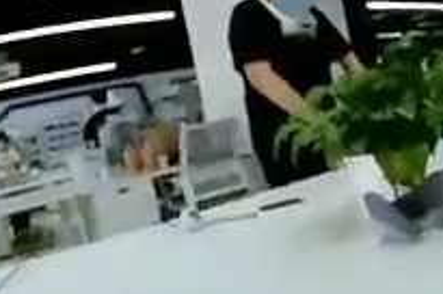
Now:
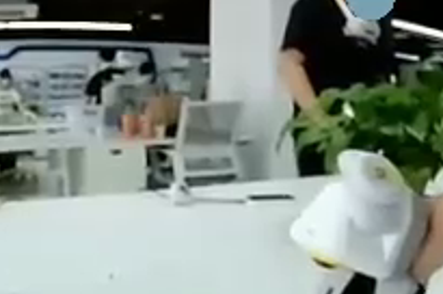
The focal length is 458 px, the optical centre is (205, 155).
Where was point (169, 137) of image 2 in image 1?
[173, 165]
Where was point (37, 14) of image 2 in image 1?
[21, 71]
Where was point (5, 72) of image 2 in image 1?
[1, 134]
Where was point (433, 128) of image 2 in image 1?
[422, 103]
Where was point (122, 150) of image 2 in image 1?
[129, 187]
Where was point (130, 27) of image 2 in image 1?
[114, 65]
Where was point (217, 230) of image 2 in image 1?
[231, 248]
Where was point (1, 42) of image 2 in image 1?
out of view
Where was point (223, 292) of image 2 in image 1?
out of view
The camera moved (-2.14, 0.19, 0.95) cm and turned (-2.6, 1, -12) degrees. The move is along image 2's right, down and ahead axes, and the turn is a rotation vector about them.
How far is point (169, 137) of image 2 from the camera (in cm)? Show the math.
In image 1: (173, 165)
Lens distortion: small
Corrected for the turn = (173, 165) rotated by (2.6, -1, 12) degrees = (166, 137)
Parallax in x = 166 - 169 = -3 px, too small to triangulate
Estimated depth ≈ 295.7 cm
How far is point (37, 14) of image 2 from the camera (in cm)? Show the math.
In image 1: (21, 71)
Lens distortion: too large to triangulate
Estimated depth ≈ 474.9 cm
